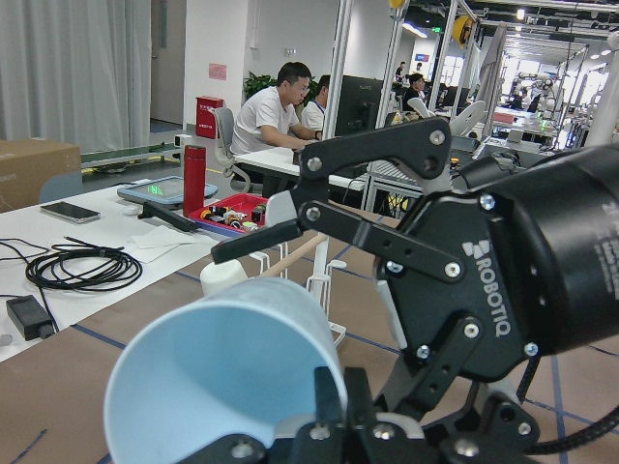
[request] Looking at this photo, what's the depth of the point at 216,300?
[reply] It's 16 centimeters away.
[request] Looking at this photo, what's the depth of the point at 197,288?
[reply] It's 87 centimeters away.
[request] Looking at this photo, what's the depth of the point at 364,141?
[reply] It's 17 centimeters away.
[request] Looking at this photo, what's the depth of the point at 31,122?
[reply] It's 357 centimeters away.
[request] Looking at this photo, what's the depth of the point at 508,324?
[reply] It's 18 centimeters away.
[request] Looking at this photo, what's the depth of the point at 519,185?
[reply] It's 18 centimeters away.
